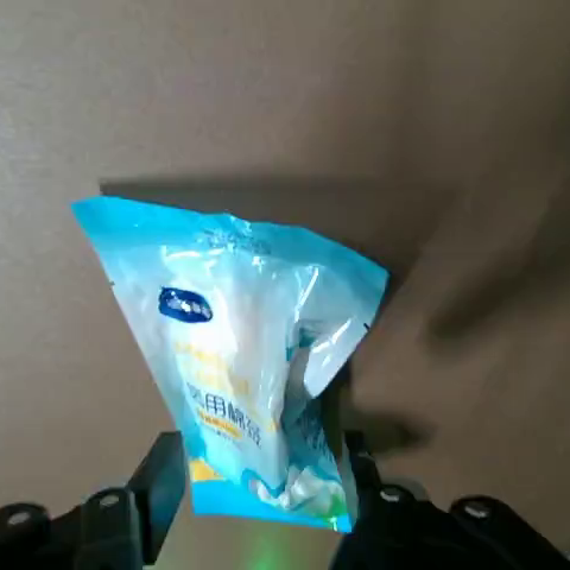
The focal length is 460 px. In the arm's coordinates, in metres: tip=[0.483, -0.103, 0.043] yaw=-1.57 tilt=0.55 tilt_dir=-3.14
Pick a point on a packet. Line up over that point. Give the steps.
Packet: at (247, 358)
Where the gripper would land: (267, 419)
Gap right in the picture: about -0.006 m
Gap up in the picture: about 0.020 m
Picture right, in the arm's axes = (cos(yaw), sin(yaw)) = (cos(-1.57), sin(-1.57)) = (0.001, -1.000)
Picture up, in the arm's axes = (-sin(yaw), cos(yaw)) = (1.000, 0.001)
Move = gap right * picture right + gap up * picture up = -0.006 * (0.001, -1.000) + 0.020 * (1.000, 0.001) = (0.020, 0.006) m
Target = tip + move = (0.483, -0.103) + (0.020, 0.006) = (0.503, -0.097) m
Length of the move = sqrt(0.020^2 + 0.006^2) = 0.021 m
Lined up already (within 0.02 m)? 0.021 >= 0.02, so no
